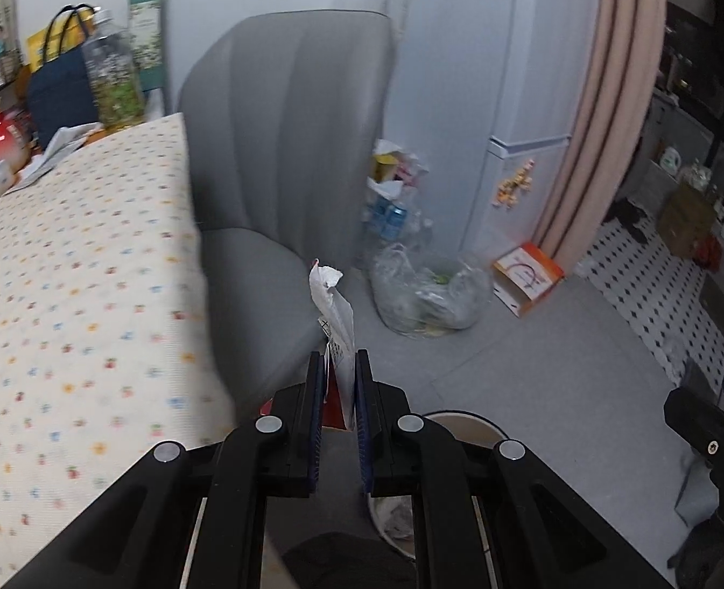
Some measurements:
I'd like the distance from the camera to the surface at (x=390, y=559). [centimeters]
Somewhere near 26 centimeters.

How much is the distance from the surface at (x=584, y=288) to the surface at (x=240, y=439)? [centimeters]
~157 centimeters

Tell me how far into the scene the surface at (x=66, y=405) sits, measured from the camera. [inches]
Somewhere near 5 inches.

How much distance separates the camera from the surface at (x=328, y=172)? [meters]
It's roughly 0.45 meters from the lens.

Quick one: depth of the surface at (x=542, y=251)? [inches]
48 inches, roughly.

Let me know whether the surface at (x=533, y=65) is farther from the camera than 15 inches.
yep

